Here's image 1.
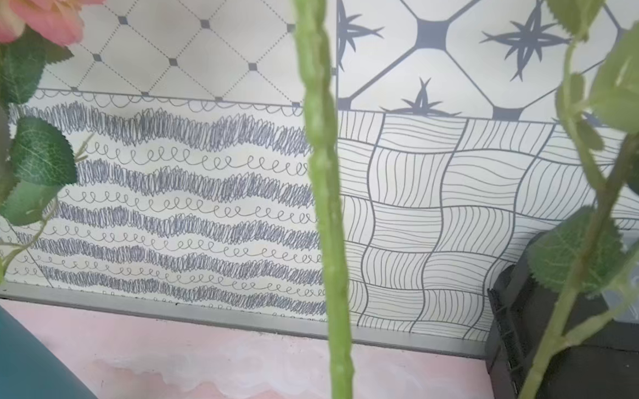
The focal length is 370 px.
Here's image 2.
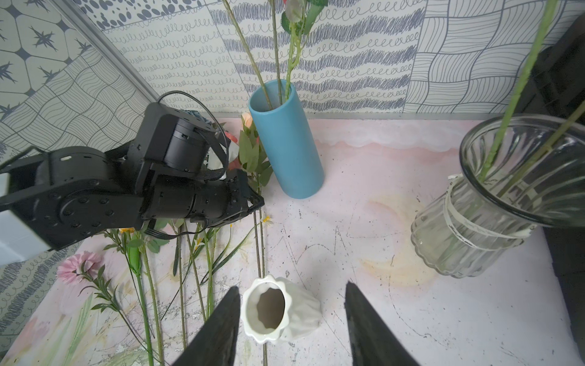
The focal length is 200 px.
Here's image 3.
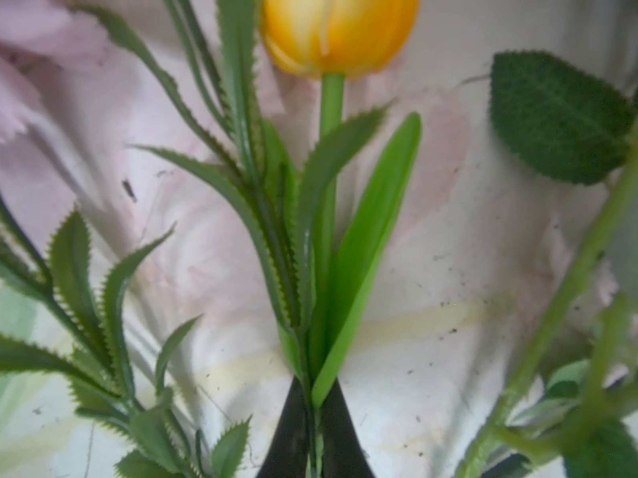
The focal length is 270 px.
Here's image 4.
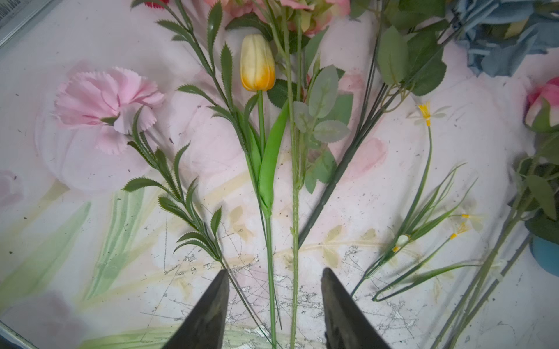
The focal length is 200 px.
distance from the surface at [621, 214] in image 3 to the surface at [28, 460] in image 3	195 mm
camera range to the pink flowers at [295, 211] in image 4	201 mm
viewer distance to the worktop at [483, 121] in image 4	241 mm
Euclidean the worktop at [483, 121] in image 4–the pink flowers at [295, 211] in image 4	258 mm
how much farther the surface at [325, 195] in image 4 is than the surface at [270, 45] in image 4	39 mm
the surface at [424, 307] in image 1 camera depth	433 mm
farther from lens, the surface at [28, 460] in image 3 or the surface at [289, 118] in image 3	The surface at [28, 460] in image 3
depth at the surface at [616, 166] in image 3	70 mm
